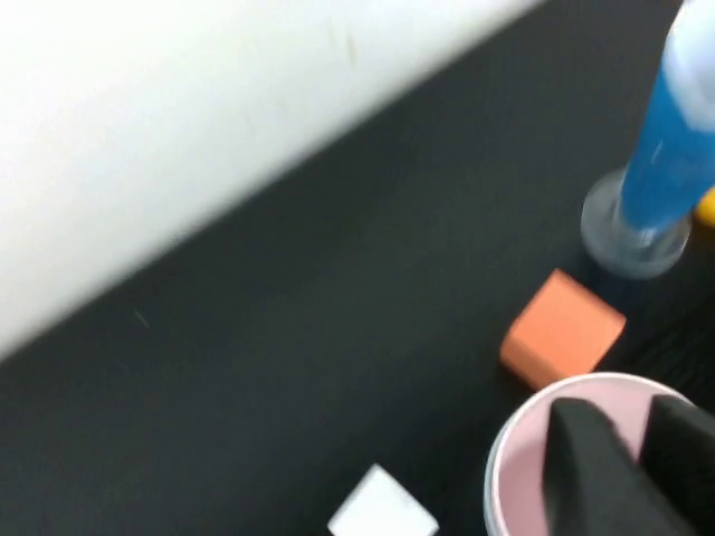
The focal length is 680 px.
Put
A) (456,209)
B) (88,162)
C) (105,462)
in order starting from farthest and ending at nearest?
(456,209), (105,462), (88,162)

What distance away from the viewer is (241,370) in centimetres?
36.3

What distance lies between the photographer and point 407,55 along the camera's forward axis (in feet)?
1.358

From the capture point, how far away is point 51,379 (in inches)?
14.56

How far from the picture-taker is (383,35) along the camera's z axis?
0.386 meters

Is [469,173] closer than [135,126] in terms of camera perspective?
No

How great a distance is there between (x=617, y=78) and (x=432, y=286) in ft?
0.573

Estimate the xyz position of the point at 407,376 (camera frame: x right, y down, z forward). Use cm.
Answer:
(2.5, 5.3, 35.3)

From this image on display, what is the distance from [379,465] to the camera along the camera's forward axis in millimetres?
334

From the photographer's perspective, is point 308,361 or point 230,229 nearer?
point 308,361

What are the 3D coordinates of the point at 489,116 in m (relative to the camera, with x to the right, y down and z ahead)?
(0.078, -0.095, 0.408)

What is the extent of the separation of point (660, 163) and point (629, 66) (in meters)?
0.177

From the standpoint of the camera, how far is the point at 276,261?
15.13 inches

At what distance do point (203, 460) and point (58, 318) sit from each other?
12.0 cm

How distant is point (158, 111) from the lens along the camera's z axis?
32.7 cm

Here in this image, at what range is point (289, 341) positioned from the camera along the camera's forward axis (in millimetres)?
366

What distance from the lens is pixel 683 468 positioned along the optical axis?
101mm

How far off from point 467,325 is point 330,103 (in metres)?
0.155

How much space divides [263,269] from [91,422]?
12.0cm

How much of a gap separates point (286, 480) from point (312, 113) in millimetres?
207

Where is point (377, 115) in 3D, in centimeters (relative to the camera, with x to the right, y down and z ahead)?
(1.0, -9.8, 41.5)

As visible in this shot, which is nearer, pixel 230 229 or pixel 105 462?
pixel 105 462

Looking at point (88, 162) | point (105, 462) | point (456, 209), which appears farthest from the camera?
point (456, 209)
